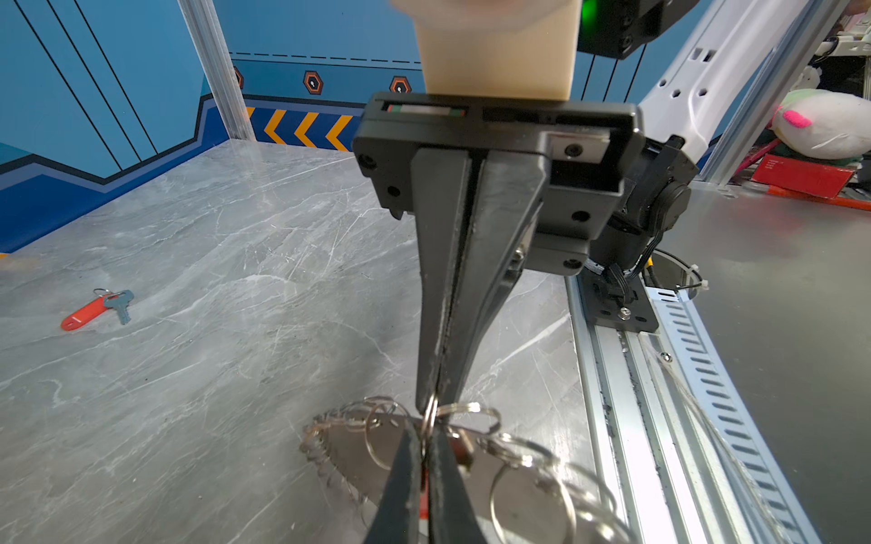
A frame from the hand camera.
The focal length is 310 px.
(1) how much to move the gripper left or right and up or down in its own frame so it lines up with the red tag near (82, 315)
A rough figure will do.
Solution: 36 cm left, 10 cm down
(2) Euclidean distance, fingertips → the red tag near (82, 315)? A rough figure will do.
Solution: 42 cm
